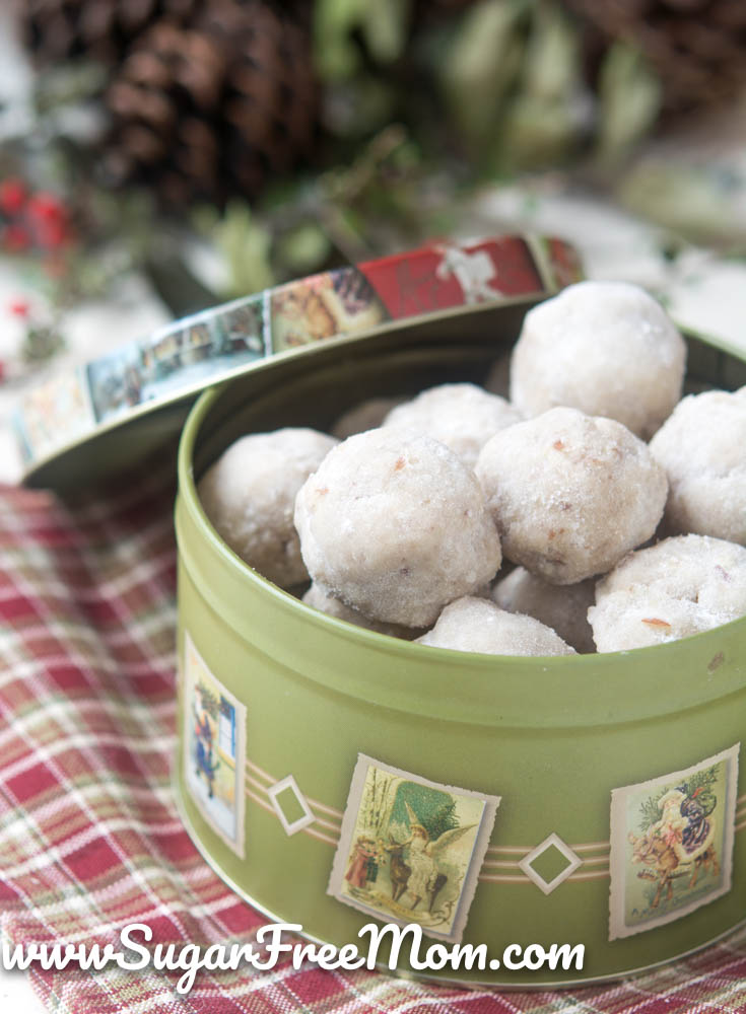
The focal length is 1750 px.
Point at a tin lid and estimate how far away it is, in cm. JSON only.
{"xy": [254, 334], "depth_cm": 36.8}
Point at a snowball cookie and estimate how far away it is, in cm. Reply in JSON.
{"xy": [397, 526], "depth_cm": 31.6}
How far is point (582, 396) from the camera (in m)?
0.356
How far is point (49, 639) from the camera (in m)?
0.414
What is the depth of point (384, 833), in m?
0.323
